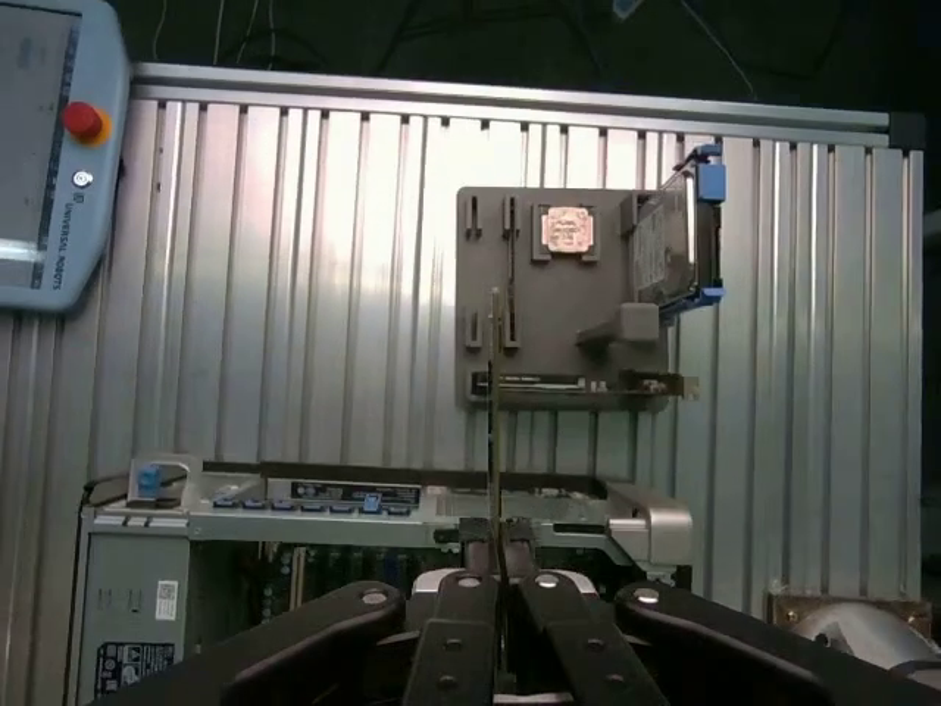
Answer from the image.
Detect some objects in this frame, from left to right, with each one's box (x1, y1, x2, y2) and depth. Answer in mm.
square CPU chip: [541, 206, 594, 254], 552 mm
rounded silver metal object: [634, 588, 659, 605], 101 mm
rounded silver metal object: [792, 602, 938, 669], 518 mm

